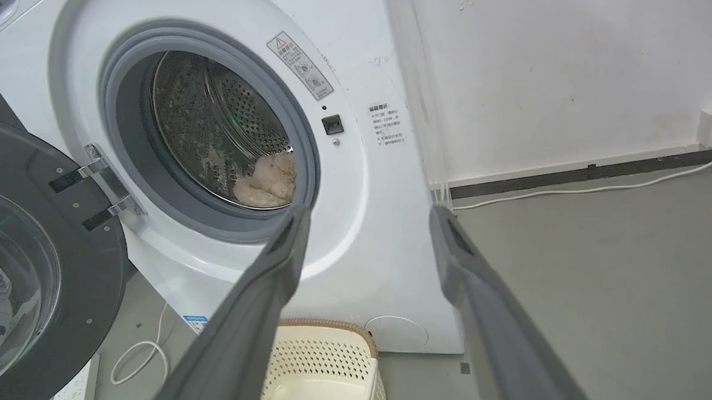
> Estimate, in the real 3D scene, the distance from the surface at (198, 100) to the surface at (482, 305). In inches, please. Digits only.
25.7
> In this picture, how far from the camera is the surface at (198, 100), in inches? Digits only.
22.9
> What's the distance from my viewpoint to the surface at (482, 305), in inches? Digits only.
2.9
